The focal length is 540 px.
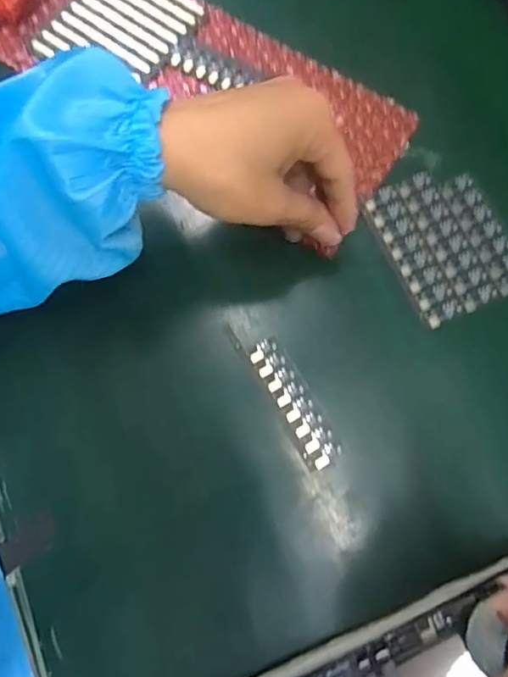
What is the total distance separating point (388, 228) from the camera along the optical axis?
334 millimetres

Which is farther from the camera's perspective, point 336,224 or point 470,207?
point 470,207

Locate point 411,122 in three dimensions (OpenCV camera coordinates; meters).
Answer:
(0.105, -0.144, 0.351)

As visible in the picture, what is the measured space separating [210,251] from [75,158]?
0.562 ft

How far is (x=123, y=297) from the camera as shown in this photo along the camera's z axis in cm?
38.7

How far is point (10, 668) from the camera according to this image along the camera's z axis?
12.47 inches

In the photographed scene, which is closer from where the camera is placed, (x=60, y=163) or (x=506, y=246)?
(x=60, y=163)

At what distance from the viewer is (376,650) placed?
26.1 centimetres

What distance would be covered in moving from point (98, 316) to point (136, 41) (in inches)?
7.58

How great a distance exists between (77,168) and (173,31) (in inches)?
7.99

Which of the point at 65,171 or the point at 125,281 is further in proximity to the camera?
the point at 125,281

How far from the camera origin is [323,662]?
26.4cm

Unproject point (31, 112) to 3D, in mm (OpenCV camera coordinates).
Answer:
(-91, -93, 220)

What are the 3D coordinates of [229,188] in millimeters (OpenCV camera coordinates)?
(-12, -71, 253)

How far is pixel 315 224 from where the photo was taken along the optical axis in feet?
0.958

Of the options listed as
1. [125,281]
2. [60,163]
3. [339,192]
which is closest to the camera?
[60,163]

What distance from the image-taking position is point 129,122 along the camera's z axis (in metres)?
0.235

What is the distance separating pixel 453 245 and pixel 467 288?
2.9 cm

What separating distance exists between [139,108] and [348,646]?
0.273m

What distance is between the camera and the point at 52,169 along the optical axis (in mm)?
220

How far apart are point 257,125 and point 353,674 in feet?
0.853

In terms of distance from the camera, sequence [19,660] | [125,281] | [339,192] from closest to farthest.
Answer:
[339,192], [19,660], [125,281]

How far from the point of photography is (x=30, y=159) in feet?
0.718
